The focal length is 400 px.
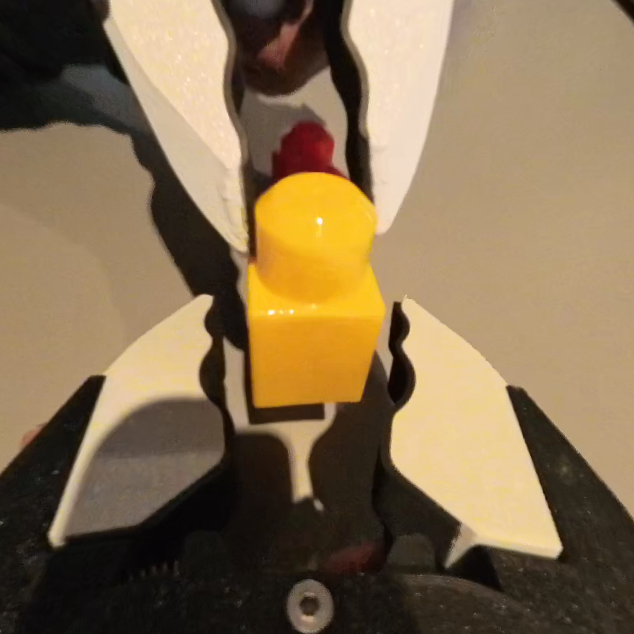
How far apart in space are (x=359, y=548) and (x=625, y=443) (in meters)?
0.126

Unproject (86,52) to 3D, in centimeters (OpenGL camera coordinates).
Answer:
(-12.2, 13.8, -21.1)

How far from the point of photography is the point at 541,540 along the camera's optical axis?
0.196 feet

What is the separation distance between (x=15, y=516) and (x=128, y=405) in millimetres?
25

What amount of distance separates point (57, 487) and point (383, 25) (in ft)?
0.362

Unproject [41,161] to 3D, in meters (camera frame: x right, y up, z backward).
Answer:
(-0.157, 0.088, -0.226)

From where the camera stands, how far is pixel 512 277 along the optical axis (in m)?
0.216

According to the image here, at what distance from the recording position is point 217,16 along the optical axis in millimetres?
85

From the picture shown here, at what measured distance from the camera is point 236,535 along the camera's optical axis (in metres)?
0.144

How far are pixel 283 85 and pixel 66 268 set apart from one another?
0.436 feet

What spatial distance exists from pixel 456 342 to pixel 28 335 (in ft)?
0.586

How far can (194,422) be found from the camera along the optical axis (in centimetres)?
7.7

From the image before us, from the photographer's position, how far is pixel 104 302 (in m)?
0.186

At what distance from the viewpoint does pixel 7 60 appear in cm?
20.8

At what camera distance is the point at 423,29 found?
90mm

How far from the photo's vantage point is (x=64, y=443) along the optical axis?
0.235 ft

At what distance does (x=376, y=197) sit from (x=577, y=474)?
0.067 metres

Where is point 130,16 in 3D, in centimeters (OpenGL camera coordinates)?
(-3.9, 6.2, -8.4)
